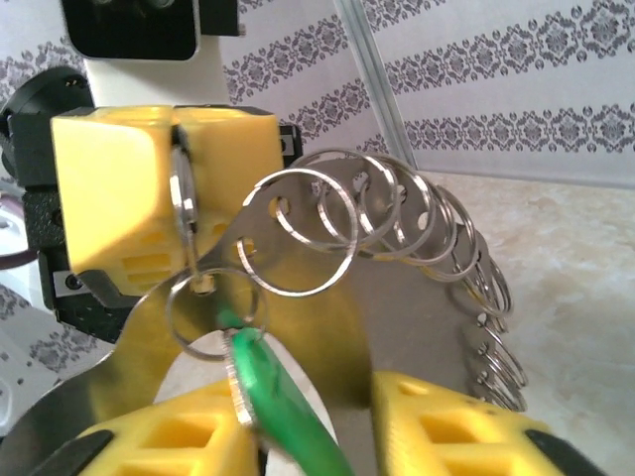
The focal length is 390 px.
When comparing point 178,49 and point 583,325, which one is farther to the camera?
point 583,325

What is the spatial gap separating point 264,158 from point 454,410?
0.065 meters

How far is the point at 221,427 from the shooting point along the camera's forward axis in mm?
66

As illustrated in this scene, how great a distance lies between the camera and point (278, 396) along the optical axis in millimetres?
68

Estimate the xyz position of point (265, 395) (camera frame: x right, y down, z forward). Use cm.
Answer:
(-0.9, 2.6, 6.7)

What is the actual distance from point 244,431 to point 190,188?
4.3 centimetres

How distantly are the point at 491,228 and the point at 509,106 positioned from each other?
22.7 centimetres

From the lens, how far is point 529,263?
0.486 metres

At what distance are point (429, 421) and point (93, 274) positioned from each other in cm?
7.7

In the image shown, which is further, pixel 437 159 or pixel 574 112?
pixel 437 159

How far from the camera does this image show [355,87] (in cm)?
86.2

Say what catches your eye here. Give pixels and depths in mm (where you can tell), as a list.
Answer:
- keyring (260, 230)
- key (260, 381): 68 mm

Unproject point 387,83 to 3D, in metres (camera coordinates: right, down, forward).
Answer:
(0.155, -0.353, 0.866)

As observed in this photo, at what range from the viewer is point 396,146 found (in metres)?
0.928

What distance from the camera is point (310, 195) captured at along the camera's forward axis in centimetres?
8.9

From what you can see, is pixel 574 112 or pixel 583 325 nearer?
pixel 583 325

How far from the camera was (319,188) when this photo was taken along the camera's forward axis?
9.0cm

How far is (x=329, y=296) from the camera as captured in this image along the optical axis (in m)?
0.092
